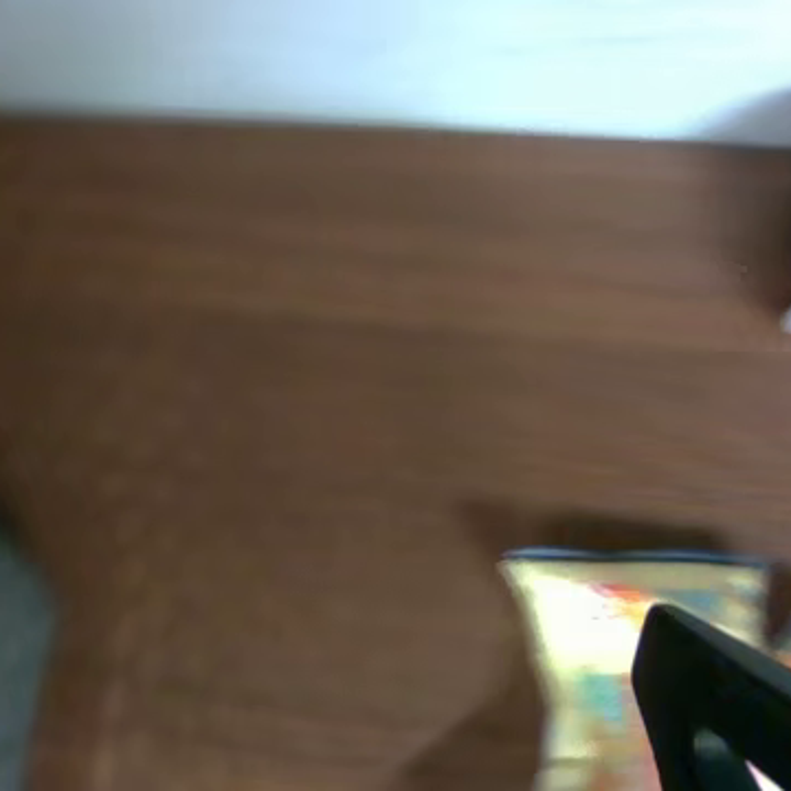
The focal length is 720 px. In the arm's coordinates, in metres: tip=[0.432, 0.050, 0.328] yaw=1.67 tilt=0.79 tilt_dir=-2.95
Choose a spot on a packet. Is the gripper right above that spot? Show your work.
Packet: pixel (587, 594)
Spot straight below the gripper: (345, 643)
Gap right in the picture ≈ 0.136 m
Gap up in the picture ≈ 0.027 m
Picture right, in the arm's axes = (cos(yaw), sin(yaw)) = (cos(1.67), sin(1.67)) = (-0.099, 0.995)
Picture up, in the arm's axes = (-sin(yaw), cos(yaw)) = (-0.995, -0.099)
Move = gap right * picture right + gap up * picture up = 0.136 * (-0.099, 0.995) + 0.027 * (-0.995, -0.099) = (-0.040, 0.133) m
Goal = tip + move = (0.432, 0.050) + (-0.040, 0.133) = (0.392, 0.183) m
Length of the move = sqrt((-0.040)^2 + 0.133^2) = 0.139 m
Lined up (within 0.02 m)? 0.139 >= 0.02, so no
